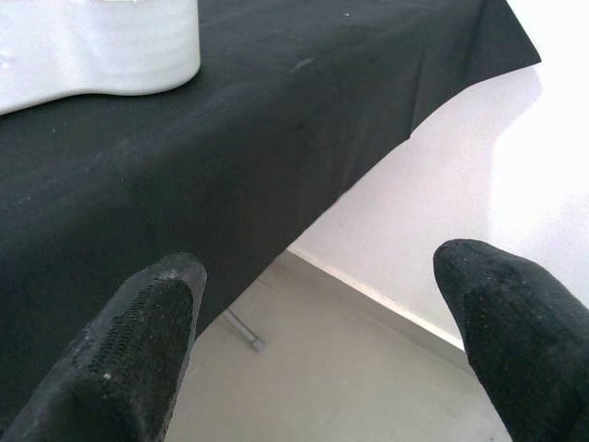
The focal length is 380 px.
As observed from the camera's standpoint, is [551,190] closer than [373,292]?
Yes

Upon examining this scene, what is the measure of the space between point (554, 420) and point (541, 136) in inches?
22.67

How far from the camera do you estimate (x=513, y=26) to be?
1.413 ft

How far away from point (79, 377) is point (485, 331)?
7.3 cm

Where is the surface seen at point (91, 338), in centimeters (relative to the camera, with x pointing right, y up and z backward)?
(-3.5, -1.9, -6.3)

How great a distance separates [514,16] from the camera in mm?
431

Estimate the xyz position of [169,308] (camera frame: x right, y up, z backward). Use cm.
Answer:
(-2.6, -1.7, -7.5)

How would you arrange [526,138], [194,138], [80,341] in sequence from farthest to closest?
[526,138] → [194,138] → [80,341]

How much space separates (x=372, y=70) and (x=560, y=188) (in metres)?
0.417

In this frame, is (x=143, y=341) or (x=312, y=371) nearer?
(x=143, y=341)

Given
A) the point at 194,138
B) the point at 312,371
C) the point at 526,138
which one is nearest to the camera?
the point at 194,138

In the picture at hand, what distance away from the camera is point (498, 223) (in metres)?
0.637

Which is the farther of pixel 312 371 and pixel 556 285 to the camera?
pixel 312 371

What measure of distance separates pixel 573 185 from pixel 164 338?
24.81 inches

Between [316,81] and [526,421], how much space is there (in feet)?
0.725

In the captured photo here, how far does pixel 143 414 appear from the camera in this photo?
0.062 meters

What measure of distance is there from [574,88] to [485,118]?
110 mm

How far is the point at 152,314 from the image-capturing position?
0.228ft

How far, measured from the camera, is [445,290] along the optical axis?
0.303 feet

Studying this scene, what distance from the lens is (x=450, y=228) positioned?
69.8cm

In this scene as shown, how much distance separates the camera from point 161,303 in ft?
0.240

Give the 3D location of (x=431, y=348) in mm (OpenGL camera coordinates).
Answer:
(332, -315, -948)

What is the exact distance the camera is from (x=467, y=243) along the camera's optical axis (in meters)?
0.093
